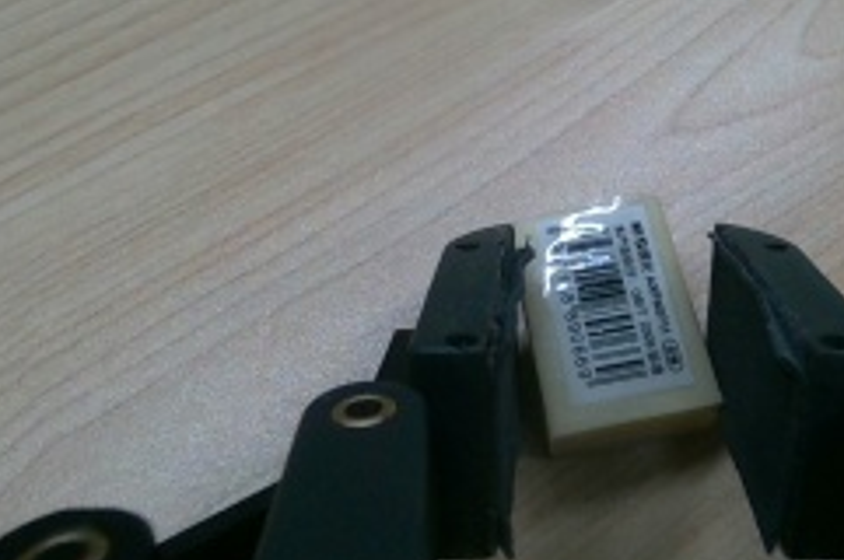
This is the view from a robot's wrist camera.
(1) The cream eraser located at <625, 372>: how long? Use a full sentence.
Solution: The maximum extent of the cream eraser located at <625, 372> is roughly 2.9 cm.
(2) teleop here, will the cream eraser located at <625, 372> fit between the pads at 3 cm open? Write 1 for yes and 0 for no.
Solution: 1
